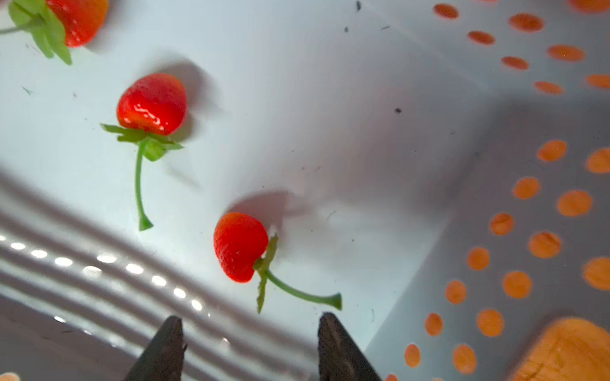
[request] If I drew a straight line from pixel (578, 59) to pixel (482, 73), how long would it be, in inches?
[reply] 1.2
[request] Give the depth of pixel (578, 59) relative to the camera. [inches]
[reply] 3.9
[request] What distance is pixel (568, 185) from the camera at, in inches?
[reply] 4.5
